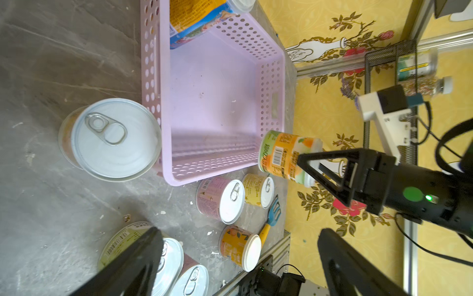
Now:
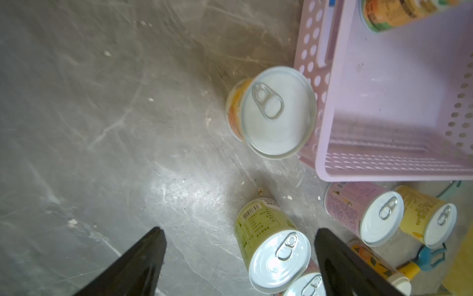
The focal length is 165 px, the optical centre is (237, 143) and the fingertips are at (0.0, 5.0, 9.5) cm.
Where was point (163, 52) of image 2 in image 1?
out of view
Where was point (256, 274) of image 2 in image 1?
out of view
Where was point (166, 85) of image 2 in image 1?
out of view
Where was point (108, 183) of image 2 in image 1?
out of view
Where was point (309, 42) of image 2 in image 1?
[149, 76]
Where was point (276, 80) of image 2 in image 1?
[114, 110]
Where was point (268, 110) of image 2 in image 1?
[109, 137]
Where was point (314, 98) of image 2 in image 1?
[157, 122]
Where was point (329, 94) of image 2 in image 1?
[163, 119]
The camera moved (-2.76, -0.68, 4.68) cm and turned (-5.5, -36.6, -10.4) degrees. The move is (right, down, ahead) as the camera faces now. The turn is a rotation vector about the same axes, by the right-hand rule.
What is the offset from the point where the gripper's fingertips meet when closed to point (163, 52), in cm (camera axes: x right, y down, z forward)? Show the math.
In image 1: out of view, so can't triangulate
Depth ~ 16.3 cm
Right of the camera ~ -7.4 cm
Down from the camera ~ -8.4 cm
Offset = (right, down, depth) - fingertips = (-7.4, -8.4, 16.3) - (0.0, 5.0, 9.5) = (-7.4, -13.4, 6.8) cm
Between the fingers? no
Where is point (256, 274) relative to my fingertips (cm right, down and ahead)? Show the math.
In image 1: out of view, so can't triangulate
Depth ~ 17.5 cm
Right of the camera ~ 2.0 cm
Down from the camera ~ 13.0 cm
Offset = (right, down, depth) - fingertips = (2.0, 13.0, 17.5) - (0.0, 5.0, 9.5) = (2.0, 8.0, 8.0) cm
Between the fingers? no
